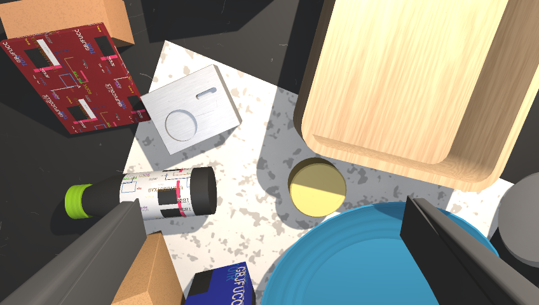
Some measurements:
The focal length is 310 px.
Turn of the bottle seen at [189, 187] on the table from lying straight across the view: 5 degrees
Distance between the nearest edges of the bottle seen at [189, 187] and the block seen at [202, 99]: 0.6 in
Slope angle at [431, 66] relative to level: 0 degrees
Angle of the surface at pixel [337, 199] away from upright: 90 degrees
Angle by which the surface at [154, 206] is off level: 8 degrees
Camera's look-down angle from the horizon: 78 degrees
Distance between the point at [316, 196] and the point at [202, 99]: 5.2 in
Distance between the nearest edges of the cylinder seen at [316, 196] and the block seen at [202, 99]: 2.6 in
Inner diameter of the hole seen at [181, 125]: 1.1 in
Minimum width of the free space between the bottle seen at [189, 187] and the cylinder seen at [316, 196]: 2.7 in
